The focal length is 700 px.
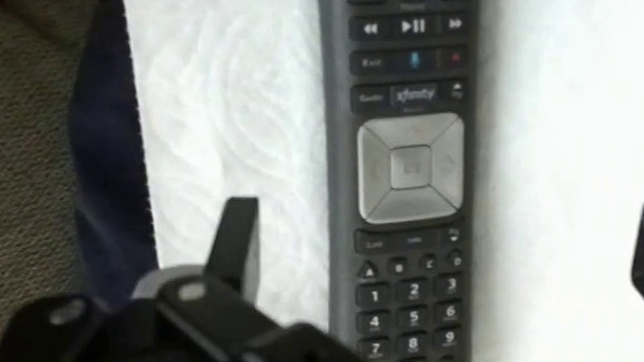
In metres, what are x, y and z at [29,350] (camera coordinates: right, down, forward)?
(-0.041, 0.024, 0.100)

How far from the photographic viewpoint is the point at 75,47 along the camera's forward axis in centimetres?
30.4

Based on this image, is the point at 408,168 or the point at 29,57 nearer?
the point at 408,168

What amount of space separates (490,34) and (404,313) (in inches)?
3.74

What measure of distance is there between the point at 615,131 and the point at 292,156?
103 millimetres

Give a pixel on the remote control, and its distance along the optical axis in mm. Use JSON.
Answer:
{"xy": [408, 70], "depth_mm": 204}

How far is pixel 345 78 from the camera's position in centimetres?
20.2

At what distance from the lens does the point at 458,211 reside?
226 millimetres

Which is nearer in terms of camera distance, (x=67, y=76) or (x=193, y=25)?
(x=193, y=25)

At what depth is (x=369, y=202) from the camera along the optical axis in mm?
217

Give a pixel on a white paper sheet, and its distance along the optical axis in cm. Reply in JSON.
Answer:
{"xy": [586, 90], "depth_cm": 22.1}

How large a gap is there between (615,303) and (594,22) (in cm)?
9.8

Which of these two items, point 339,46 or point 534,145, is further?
point 534,145

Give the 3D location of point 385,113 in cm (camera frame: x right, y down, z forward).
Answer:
(1.9, -2.0, 20.7)

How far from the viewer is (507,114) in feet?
0.745

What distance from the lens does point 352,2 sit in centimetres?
19.3

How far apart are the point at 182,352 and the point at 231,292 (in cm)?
1.2

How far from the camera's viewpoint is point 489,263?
0.817 ft

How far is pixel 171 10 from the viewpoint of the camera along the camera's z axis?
0.676ft
